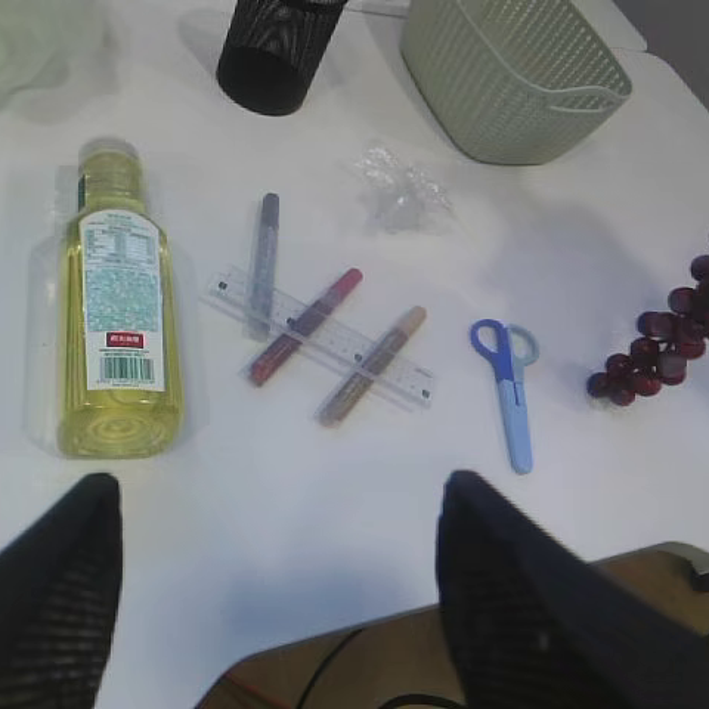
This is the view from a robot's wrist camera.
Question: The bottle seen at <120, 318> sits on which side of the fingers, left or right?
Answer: Left, I think.

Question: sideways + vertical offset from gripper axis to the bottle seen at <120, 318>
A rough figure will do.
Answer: Move 8 cm to the left and 6 cm down.

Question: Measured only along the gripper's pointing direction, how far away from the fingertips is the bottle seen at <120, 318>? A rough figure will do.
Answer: That'd be 25 cm.

